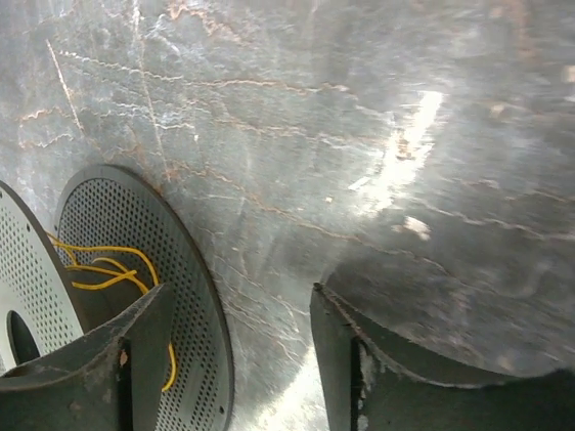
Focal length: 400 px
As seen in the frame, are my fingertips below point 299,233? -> yes
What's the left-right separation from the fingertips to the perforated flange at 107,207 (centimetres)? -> left by 8.3 cm
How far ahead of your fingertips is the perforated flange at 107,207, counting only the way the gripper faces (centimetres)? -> 9.8 cm
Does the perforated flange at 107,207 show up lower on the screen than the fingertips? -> no
